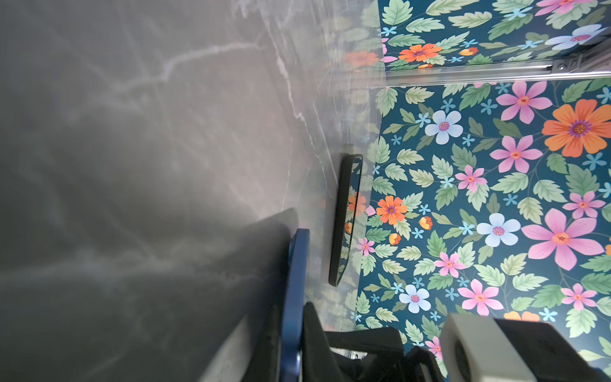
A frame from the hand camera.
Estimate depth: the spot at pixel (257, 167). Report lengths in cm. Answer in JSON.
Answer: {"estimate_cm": 9.2}
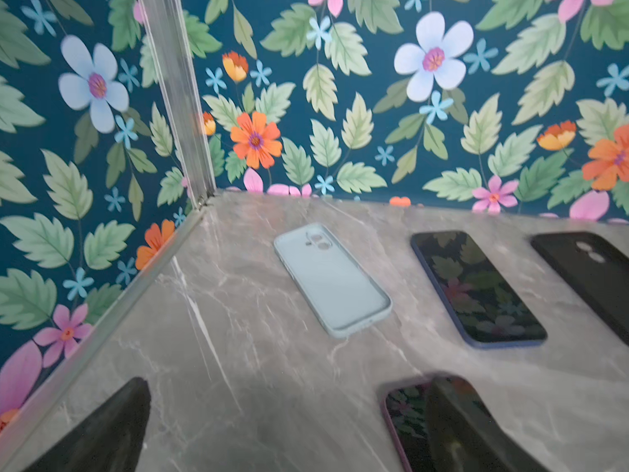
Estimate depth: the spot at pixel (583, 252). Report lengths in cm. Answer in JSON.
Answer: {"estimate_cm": 36.2}
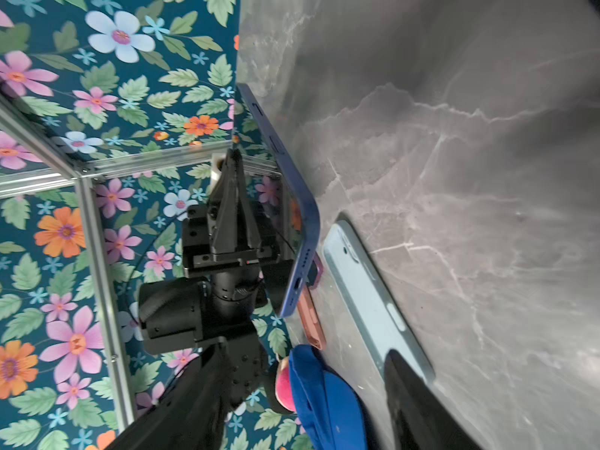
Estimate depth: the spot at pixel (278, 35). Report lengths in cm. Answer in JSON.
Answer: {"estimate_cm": 28.3}
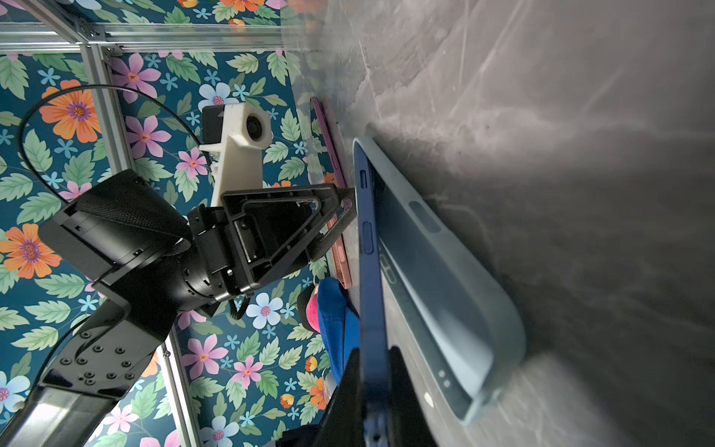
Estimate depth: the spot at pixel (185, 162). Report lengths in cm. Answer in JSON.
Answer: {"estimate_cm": 60.0}
